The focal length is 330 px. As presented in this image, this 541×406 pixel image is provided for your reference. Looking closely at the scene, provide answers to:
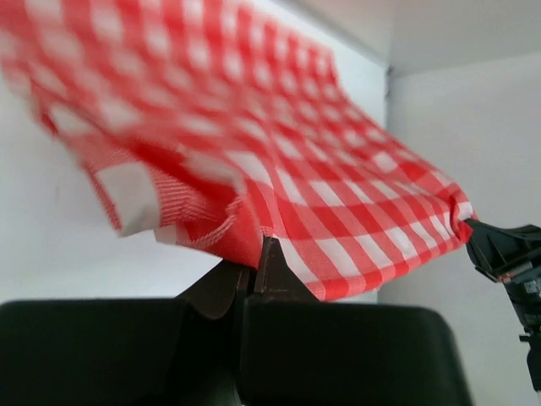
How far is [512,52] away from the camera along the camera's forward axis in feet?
2.300

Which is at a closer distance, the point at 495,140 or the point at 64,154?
the point at 64,154

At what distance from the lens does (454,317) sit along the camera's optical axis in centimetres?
80.7

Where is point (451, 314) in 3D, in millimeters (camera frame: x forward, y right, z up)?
(811, 447, -267)

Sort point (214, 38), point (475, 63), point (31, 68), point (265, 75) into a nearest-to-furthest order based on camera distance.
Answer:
point (31, 68) < point (214, 38) < point (265, 75) < point (475, 63)

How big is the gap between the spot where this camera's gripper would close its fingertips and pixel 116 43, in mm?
285

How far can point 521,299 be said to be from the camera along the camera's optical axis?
47.4 cm

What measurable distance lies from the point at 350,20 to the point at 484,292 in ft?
2.183

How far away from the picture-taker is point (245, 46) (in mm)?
435

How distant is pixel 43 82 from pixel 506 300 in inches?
35.85

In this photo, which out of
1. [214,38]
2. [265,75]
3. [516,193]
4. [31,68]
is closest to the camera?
[31,68]

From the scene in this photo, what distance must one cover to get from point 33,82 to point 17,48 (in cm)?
3.0

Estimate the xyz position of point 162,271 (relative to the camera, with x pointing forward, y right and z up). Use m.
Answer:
(0.407, -0.133, -0.081)

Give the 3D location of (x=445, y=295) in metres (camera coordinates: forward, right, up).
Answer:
(0.820, 0.436, -0.223)

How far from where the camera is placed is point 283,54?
497mm

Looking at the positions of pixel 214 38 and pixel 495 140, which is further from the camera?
pixel 495 140

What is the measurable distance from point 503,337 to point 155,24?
0.900 metres

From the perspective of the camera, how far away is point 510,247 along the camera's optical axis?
1.517 ft

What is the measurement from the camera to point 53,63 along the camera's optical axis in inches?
11.42

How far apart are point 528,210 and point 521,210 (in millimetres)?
12

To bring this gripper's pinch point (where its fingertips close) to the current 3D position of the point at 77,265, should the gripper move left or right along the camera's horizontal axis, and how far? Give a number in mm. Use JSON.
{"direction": "left", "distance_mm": 192}

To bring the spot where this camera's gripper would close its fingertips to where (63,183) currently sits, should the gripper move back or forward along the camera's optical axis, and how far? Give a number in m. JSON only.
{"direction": "forward", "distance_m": 0.173}

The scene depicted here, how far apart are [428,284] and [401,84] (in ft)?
1.745

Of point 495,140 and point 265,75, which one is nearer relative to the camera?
point 265,75

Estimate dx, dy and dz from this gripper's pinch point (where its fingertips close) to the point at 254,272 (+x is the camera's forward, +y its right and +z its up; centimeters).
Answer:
(-5.0, 0.1, -0.3)

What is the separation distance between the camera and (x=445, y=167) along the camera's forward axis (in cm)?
81.4

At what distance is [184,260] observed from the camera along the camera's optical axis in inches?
16.85
